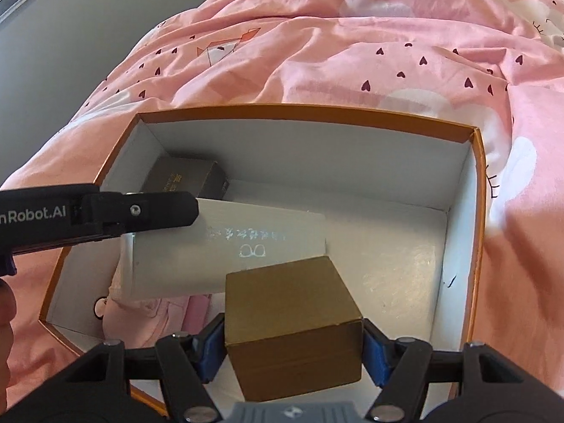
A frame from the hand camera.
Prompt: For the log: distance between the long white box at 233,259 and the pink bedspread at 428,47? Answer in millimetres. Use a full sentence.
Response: The long white box at 233,259 and the pink bedspread at 428,47 sit about 354 mm from each other.

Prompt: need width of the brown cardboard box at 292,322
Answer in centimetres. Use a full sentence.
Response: The span of the brown cardboard box at 292,322 from edge to edge is 5.3 cm.

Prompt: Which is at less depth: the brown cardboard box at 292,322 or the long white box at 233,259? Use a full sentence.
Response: Looking at the brown cardboard box at 292,322 and the long white box at 233,259, the camera sits closer to the brown cardboard box.

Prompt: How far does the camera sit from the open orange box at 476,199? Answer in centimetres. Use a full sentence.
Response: Relative to the camera, the open orange box at 476,199 sits at a depth of 17.0 cm.

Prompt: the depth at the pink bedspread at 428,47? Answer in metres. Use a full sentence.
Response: Along the camera's viewing axis, the pink bedspread at 428,47 is 0.313 m out.

